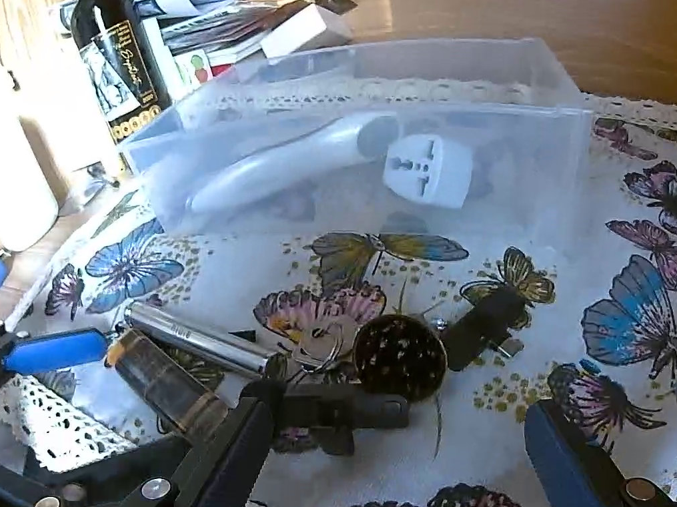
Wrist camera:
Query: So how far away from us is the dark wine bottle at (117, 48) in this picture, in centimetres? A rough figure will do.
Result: Close to 26 centimetres.
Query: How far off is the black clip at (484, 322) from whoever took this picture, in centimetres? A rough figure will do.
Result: 17 centimetres.
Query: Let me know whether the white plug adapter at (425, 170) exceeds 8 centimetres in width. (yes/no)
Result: no
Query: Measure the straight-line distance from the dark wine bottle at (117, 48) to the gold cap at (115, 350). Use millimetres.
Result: Straight line: 300 millimetres.
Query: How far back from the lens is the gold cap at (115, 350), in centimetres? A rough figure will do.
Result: Somewhere near 16 centimetres.
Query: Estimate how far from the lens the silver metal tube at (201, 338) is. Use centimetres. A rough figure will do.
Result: Its depth is about 16 centimetres.
